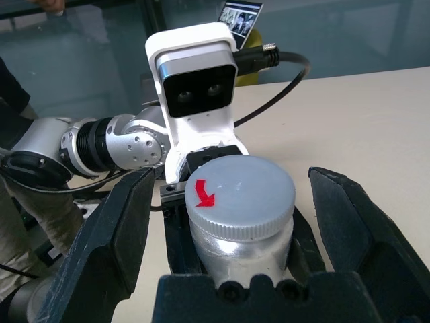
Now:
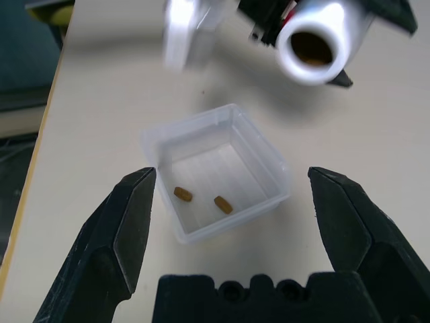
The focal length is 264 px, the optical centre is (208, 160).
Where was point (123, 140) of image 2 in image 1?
hidden
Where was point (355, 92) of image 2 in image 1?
out of view
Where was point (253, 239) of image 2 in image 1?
out of view
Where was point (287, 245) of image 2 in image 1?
out of view
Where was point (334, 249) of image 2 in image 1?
on the gripper
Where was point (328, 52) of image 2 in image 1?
out of view
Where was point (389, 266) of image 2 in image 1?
on the gripper
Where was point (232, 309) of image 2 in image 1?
on the gripper
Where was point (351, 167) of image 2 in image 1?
out of view
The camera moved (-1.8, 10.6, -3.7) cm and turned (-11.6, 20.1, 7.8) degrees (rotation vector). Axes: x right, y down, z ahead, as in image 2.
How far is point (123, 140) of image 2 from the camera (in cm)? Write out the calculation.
Same point in image 1: hidden, so can't triangulate
Depth ≈ 31.5 cm
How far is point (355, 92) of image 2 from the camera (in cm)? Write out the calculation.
Same point in image 1: out of view, so can't triangulate
Depth ≈ 37.8 cm
